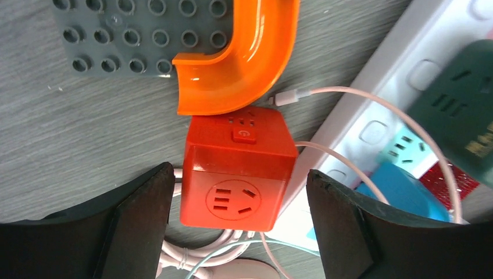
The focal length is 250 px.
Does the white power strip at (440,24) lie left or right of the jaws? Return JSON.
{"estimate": "right"}
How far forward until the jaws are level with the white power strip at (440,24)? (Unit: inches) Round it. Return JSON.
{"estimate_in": 2}
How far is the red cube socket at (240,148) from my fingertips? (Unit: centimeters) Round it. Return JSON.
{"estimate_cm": 3}
